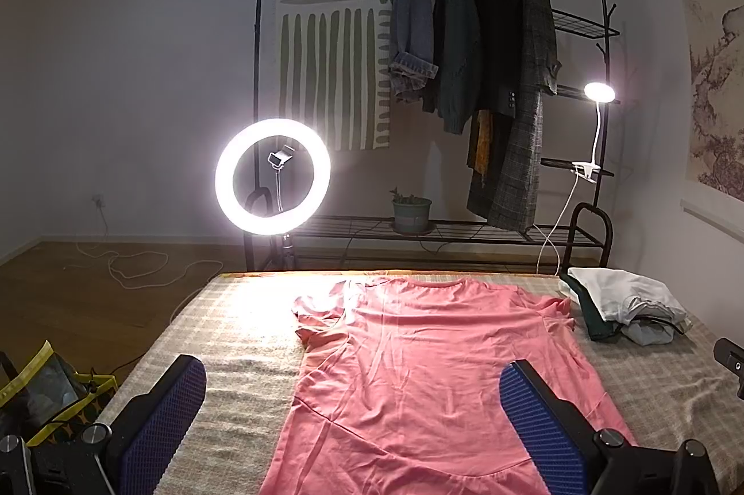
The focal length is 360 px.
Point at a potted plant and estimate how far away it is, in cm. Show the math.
Pixel: (410, 209)
Edge pixels: (411, 194), (411, 234)
Size in pixels = 234 - 194 = 40 px
Physical size ≈ 14.9 cm
Depth = focal length * physical size / size in pixels = 360 * 14.9 / 40 = 134.1 cm
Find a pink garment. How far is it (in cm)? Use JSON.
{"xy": [400, 480], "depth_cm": 31.5}
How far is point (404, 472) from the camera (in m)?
0.32
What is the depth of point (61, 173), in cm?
176.2
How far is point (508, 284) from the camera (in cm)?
69.8
